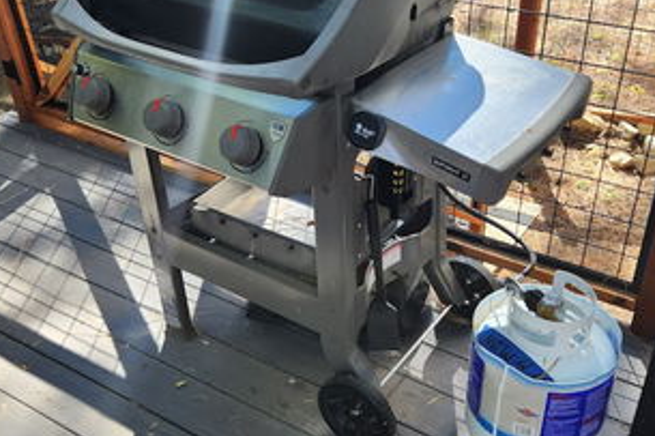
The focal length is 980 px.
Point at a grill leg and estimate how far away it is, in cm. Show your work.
Location: (340, 267)
Edges: (336, 140), (344, 372)
Span in the image = sqrt((344 - 336)^2 + (372 - 140)^2) = 232 px
True span ≈ 49.2 cm
Distance from the camera = focal length * true span / span in the image = 980 * 49.2 / 232 = 207.8 cm
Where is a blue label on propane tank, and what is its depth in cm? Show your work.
Location: (533, 407)
Edges: (467, 387), (600, 428)
Span in the image = sqrt((600 - 467)^2 + (428 - 387)^2) = 139 px
True span ≈ 29.1 cm
Distance from the camera = focal length * true span / span in the image = 980 * 29.1 / 139 = 205.2 cm
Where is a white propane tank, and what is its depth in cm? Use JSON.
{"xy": [542, 379], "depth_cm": 200.3}
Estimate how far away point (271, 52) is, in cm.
180.3
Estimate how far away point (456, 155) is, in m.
1.71
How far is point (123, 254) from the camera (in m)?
2.91
